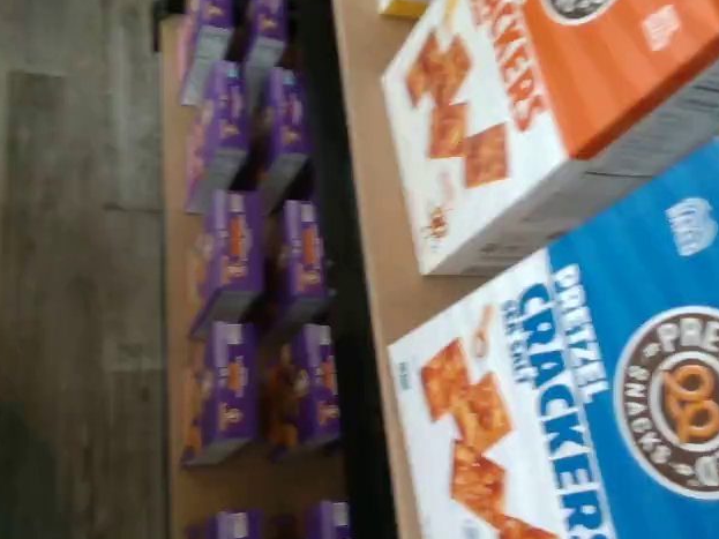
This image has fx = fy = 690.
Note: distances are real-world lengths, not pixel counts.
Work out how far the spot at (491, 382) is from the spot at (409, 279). 12.1 centimeters
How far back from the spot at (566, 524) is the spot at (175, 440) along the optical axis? 70.2 centimeters
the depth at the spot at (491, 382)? 29.5 centimeters
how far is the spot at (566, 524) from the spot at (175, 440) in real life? 78.7 centimeters
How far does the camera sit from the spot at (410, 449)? 35.6 centimeters
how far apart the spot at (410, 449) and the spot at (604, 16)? 21.9 centimeters
